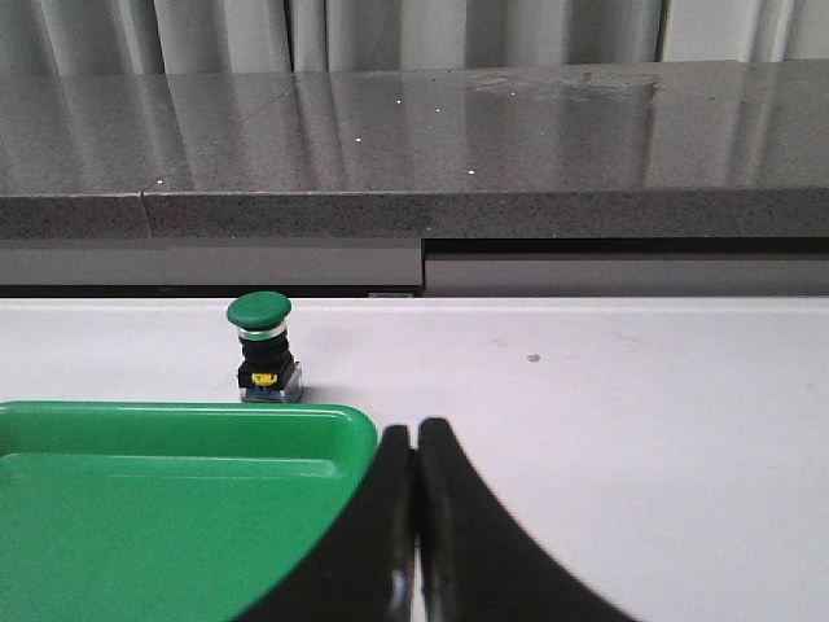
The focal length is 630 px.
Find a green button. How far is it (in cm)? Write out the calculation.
Pixel: (261, 310)
Edge pixels: (227, 311), (289, 311)
Span in pixels = 289 - 227 = 62 px
True span ≈ 3.7 cm
Distance from the camera = focal length · true span / span in pixels = 630 · 3.7 / 62 = 37.6 cm
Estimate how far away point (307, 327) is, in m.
0.515
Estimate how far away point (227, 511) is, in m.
0.345
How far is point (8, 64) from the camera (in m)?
1.075
